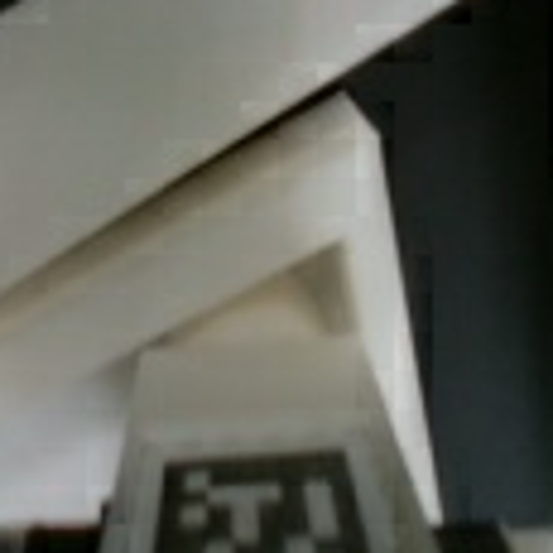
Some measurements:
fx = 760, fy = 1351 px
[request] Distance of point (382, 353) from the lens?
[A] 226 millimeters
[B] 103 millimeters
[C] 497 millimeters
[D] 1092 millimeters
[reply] B
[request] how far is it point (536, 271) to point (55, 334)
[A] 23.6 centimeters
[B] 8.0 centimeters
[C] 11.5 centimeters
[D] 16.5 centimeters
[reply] B
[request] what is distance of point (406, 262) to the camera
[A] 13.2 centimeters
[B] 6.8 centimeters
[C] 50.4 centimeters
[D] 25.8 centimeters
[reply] A
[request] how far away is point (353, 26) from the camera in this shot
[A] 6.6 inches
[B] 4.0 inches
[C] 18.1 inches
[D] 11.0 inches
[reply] B
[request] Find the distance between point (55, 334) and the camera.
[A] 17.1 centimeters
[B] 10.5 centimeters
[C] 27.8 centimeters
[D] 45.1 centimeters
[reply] B
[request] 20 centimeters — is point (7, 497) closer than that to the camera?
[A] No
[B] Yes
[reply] B
